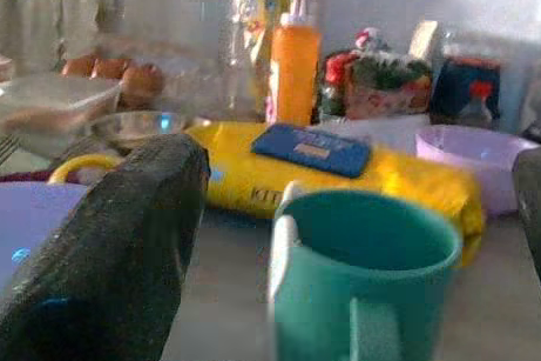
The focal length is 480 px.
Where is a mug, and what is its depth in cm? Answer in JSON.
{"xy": [356, 323], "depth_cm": 16.9}
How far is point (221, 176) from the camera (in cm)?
35.9
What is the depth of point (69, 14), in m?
0.871
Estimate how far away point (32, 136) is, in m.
0.461
